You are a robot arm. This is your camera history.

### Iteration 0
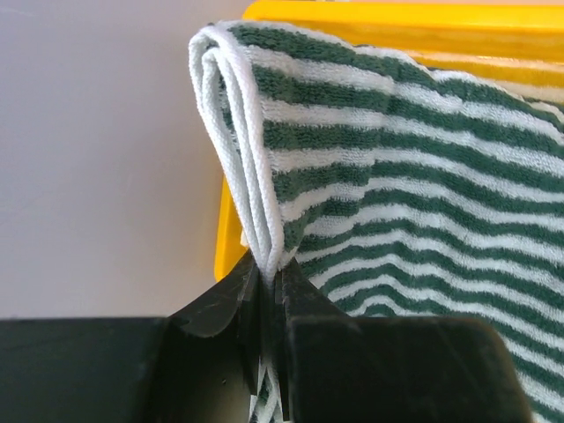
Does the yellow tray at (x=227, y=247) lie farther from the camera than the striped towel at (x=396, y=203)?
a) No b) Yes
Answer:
b)
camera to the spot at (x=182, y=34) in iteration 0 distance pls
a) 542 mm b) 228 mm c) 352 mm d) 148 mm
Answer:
b)

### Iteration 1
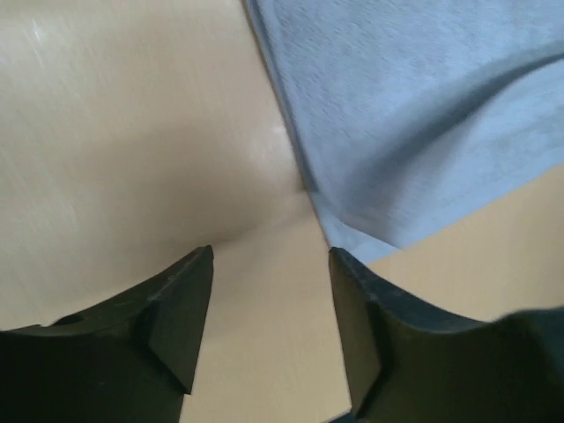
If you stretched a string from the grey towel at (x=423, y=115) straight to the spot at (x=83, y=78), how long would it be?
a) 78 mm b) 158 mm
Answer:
b)
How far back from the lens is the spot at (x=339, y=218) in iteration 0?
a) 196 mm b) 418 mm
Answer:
a)
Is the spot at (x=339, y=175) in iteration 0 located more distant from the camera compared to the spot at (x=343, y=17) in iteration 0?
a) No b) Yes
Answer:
a)
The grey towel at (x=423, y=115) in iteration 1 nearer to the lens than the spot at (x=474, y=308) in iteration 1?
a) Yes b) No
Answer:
a)
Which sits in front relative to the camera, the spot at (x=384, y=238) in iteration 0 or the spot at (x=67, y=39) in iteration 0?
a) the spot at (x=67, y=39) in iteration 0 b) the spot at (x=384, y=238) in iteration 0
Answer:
a)
